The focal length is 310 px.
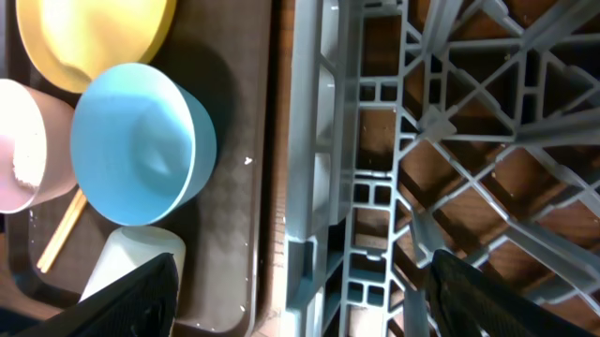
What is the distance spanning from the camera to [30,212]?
0.33 meters

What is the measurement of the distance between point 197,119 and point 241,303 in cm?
15.4

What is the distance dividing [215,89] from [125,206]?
12.1 centimetres

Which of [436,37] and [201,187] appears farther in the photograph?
[201,187]

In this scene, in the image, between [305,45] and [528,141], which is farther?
[528,141]

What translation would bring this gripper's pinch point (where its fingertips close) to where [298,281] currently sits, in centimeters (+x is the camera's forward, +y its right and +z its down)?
(4.9, 0.1, 1.9)

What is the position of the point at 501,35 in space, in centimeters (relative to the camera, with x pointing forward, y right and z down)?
(18.1, 12.2, -7.9)

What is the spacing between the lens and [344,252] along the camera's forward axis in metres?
0.21

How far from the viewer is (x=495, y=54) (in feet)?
0.60

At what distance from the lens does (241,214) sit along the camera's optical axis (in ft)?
0.81

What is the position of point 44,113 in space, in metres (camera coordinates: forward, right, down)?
(0.255, -0.214, -0.045)

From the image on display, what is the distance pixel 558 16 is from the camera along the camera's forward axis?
0.14 m

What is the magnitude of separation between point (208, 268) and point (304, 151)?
0.18 meters

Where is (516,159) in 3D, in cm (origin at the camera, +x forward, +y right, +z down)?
(18.6, 13.5, -0.5)

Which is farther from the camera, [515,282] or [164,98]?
[164,98]

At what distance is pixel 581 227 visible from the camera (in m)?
0.18

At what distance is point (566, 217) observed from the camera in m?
0.18

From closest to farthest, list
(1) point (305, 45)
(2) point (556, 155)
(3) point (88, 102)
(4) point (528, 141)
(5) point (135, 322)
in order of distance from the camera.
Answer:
1. (5) point (135, 322)
2. (1) point (305, 45)
3. (4) point (528, 141)
4. (2) point (556, 155)
5. (3) point (88, 102)

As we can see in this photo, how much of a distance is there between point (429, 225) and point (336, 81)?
0.09m

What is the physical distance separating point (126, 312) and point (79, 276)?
316mm

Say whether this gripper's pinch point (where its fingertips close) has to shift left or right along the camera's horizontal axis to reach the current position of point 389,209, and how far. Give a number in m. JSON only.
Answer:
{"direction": "right", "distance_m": 0.060}

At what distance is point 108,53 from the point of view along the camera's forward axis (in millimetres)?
284

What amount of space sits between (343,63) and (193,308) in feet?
0.79

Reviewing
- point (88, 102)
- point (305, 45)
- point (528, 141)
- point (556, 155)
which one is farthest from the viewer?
point (88, 102)

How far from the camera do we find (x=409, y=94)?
203 mm

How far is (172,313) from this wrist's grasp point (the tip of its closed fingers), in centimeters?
4.2

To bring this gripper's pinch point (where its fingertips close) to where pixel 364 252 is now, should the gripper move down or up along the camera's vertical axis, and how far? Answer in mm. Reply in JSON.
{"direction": "down", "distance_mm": 22}
